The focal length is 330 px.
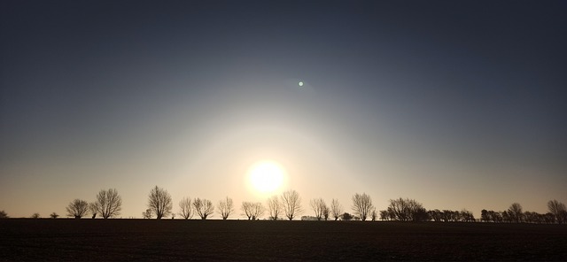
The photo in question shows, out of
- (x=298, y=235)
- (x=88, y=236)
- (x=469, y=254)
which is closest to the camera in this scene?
(x=469, y=254)

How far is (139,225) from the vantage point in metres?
77.6

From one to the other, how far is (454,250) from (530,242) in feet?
64.2

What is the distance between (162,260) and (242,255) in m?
9.60

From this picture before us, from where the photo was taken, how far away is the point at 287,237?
192 ft

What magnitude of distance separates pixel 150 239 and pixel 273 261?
25024 mm

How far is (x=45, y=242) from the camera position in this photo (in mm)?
45188

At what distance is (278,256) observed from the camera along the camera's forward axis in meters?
40.4

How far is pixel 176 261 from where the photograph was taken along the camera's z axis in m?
34.8

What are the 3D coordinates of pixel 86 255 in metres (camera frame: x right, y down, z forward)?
(-21.86, 13.80, 36.56)

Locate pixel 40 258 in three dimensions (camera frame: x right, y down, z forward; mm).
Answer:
(-25032, 13177, 33938)

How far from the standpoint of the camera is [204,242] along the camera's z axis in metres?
50.6

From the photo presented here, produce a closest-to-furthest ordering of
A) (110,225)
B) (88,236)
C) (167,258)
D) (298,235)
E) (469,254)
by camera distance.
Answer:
1. (167,258)
2. (469,254)
3. (88,236)
4. (298,235)
5. (110,225)

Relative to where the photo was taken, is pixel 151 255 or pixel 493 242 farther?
pixel 493 242

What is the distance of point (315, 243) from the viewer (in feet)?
166

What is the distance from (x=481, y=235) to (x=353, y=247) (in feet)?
131

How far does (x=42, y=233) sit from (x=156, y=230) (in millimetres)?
18605

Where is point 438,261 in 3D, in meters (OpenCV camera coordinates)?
(17.89, 15.04, 37.94)

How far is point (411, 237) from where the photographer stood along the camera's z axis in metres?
62.2

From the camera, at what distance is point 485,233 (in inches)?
2985

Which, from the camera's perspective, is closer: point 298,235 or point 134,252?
point 134,252

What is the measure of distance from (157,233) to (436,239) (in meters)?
50.9

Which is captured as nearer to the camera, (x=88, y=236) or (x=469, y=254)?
(x=469, y=254)
